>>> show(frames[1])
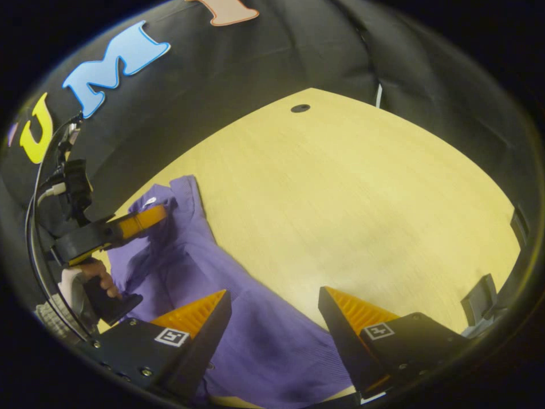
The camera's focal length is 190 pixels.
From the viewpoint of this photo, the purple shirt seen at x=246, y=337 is 164mm away.
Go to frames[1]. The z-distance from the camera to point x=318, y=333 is 148mm.
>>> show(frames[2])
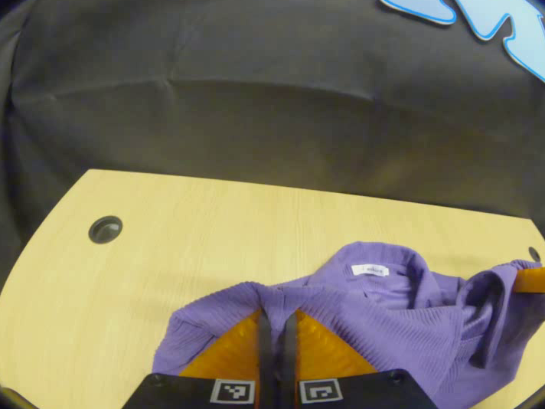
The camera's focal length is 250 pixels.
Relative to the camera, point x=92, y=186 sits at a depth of 387mm.
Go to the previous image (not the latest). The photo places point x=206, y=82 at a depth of 398mm.
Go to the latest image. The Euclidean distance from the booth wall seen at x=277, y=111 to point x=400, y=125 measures 188mm.
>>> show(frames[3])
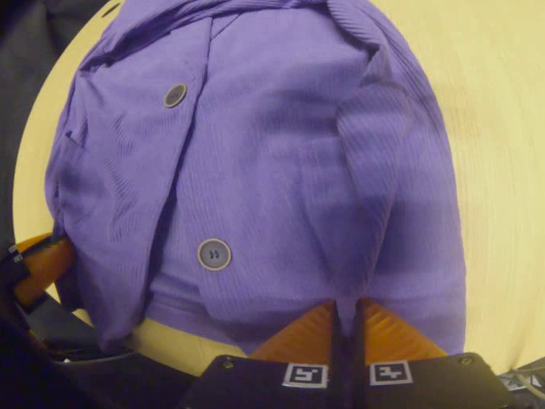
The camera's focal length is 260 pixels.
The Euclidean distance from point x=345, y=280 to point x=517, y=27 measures 314mm.
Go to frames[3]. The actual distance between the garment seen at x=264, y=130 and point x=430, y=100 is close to 102mm.
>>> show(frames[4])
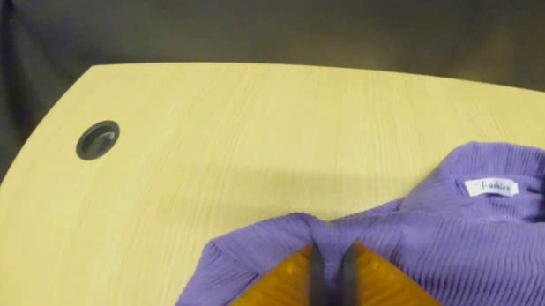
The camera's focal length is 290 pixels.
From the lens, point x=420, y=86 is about 279mm away.
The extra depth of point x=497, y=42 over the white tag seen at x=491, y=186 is 46mm.
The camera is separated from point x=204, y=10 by 311mm.
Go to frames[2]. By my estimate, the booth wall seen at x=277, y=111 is 338mm from the camera.
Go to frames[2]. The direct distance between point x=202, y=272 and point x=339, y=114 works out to 307mm.
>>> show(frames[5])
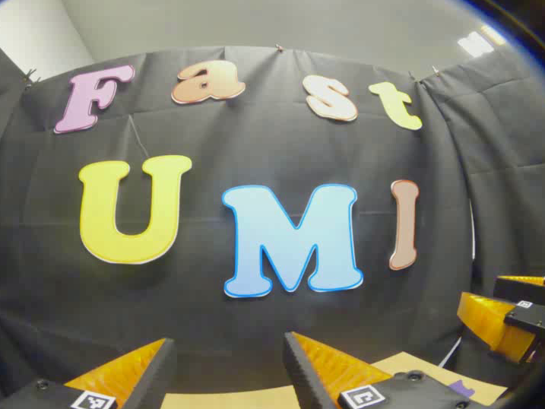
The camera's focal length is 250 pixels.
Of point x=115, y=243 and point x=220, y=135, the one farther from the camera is point x=220, y=135.
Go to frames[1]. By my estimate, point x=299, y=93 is 528mm from the camera.
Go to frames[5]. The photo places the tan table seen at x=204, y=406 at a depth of 417mm.
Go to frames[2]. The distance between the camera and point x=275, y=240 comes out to 337mm.
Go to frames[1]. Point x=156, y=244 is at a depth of 286mm.
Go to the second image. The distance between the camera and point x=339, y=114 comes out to 325mm.
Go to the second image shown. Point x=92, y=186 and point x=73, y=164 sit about 215mm from each other.
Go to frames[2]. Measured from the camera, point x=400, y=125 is 315mm away.
